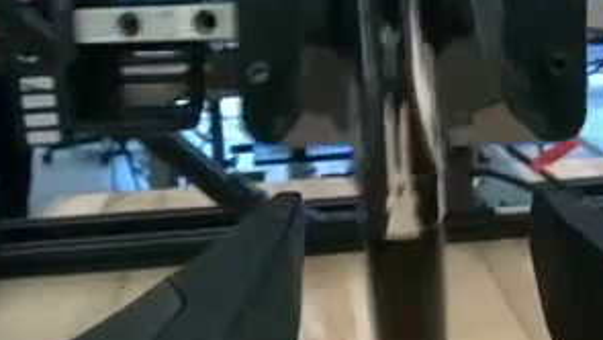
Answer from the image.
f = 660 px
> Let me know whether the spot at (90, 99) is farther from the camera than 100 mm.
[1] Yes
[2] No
1
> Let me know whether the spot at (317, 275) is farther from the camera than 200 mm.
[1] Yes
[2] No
1
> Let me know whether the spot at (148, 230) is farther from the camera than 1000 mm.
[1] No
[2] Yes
1
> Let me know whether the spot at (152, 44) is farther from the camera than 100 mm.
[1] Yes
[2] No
1
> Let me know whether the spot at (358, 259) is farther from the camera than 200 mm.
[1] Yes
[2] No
1
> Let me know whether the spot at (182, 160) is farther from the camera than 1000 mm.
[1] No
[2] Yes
1
